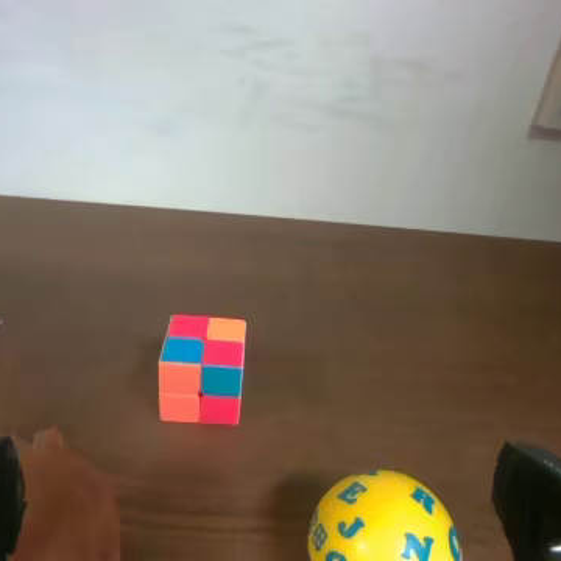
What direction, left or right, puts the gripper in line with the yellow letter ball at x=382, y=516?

right

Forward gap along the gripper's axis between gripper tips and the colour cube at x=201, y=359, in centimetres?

approximately 18.7 centimetres

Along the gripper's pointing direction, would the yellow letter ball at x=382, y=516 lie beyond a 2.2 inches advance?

yes

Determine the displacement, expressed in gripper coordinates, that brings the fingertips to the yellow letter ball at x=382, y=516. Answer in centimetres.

right 4.8 centimetres, down 10.4 centimetres, forward 7.6 centimetres

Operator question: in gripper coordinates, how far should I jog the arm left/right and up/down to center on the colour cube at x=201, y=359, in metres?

left 0.040 metres, down 0.101 metres

